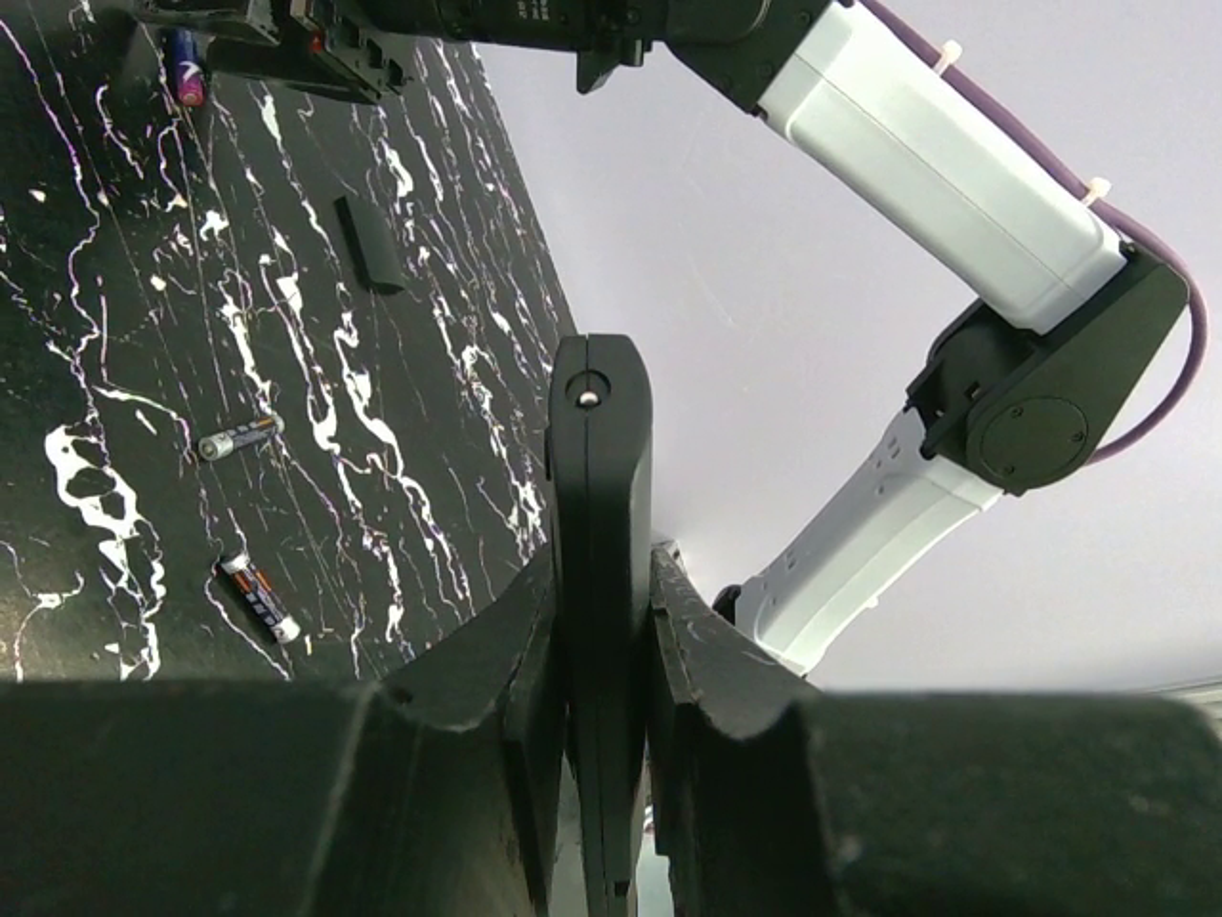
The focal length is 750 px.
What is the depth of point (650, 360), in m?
0.846
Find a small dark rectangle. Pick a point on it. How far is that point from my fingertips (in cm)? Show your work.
Where the fingertips would meet: pixel (604, 562), depth ~ 14.9 cm
Small dark rectangle: pixel (379, 266), depth ~ 46.2 cm
Forward = object depth - fingertip depth = 46.2 - 14.9 = 31.3 cm
Right of the fingertips ~ -14.4 cm
Down from the fingertips ~ -14.3 cm
Straight-line distance = sqrt(forward**2 + right**2 + down**2) = sqrt(31.3**2 + (-14.4)**2 + (-14.3)**2) = 37.3 cm
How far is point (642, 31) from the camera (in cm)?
29.2
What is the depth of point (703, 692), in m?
0.077
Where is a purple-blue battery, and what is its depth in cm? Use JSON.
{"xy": [184, 52], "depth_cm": 35.4}
